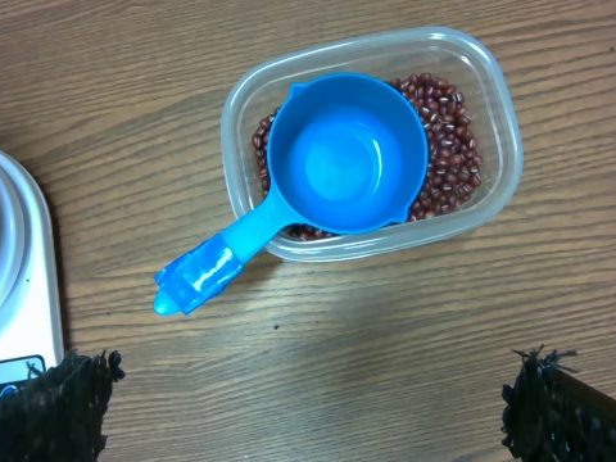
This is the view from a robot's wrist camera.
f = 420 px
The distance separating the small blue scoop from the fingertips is 0.192 m.
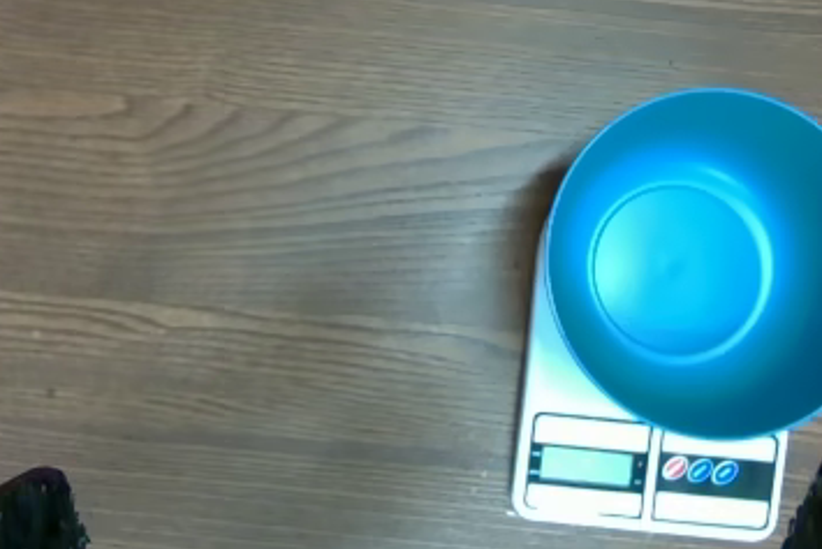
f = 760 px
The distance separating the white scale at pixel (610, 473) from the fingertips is 0.355 m.
